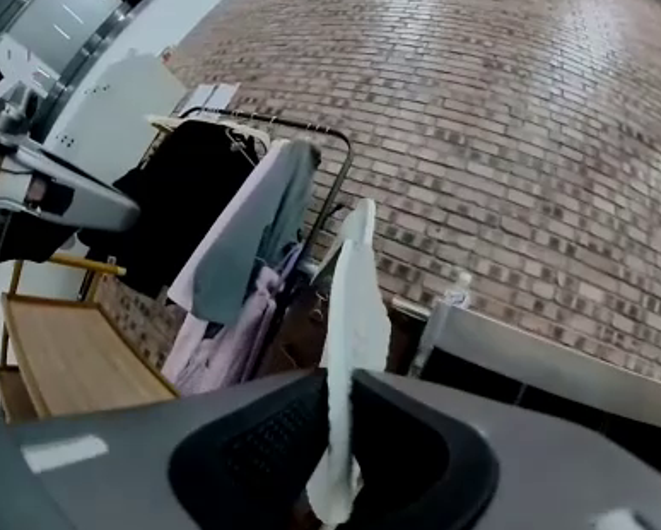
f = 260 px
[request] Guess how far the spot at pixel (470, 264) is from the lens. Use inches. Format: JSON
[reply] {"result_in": 33.0}
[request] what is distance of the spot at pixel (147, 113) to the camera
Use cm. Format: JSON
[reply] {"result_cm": 142.7}
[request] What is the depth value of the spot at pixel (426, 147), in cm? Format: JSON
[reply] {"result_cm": 96.3}
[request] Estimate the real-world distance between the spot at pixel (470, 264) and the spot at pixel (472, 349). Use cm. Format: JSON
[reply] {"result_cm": 54.5}
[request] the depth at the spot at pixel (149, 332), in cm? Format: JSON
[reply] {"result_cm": 120.7}
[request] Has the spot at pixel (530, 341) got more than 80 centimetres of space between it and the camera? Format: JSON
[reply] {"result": false}
